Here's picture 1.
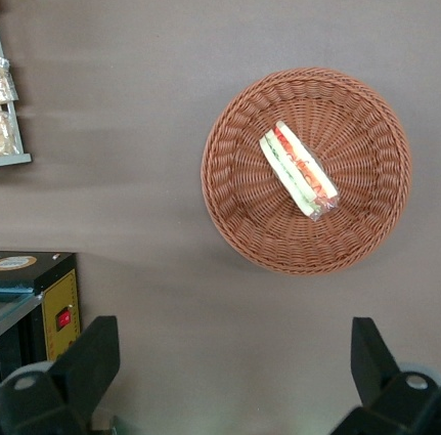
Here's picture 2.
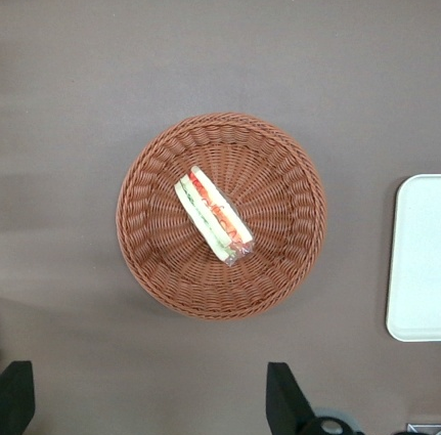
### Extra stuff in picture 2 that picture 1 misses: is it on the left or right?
Right

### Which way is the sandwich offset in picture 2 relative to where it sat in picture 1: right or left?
Left

